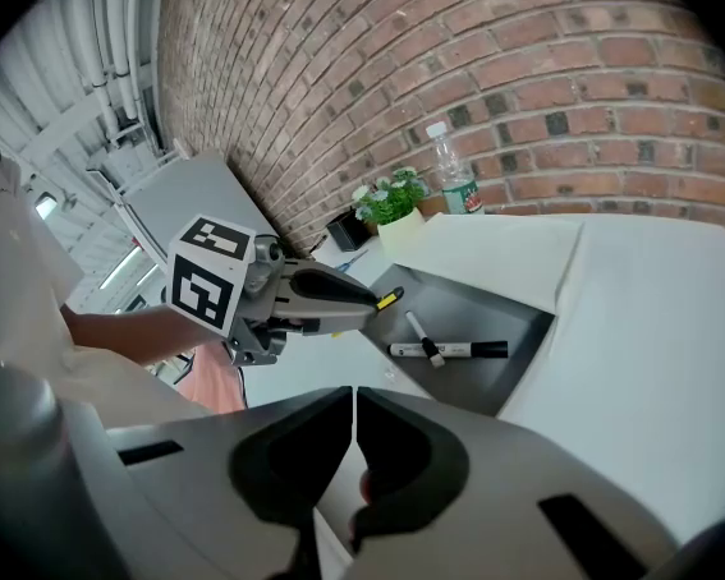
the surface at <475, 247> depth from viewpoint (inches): 9
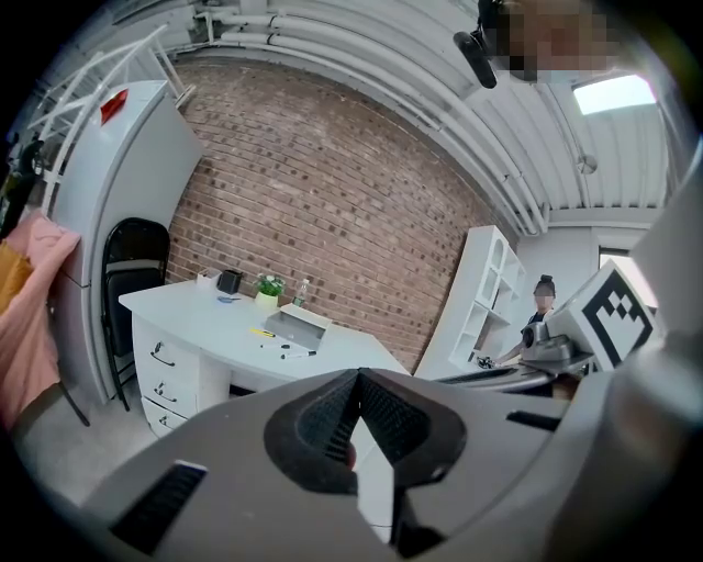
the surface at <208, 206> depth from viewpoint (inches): 30
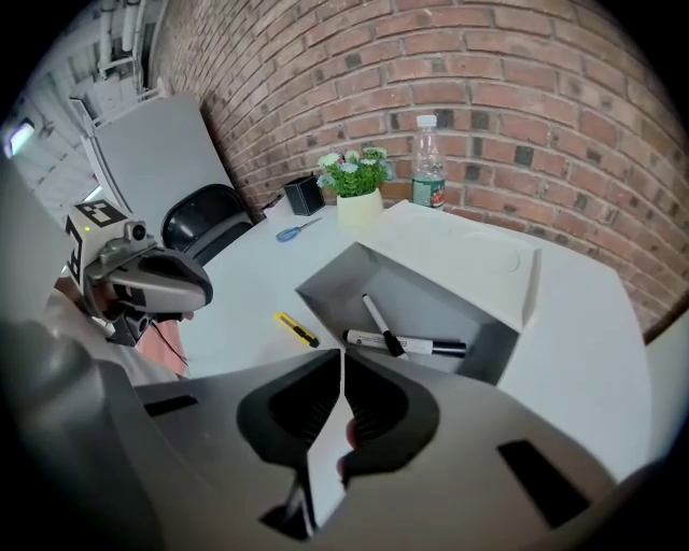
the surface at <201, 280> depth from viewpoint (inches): 5
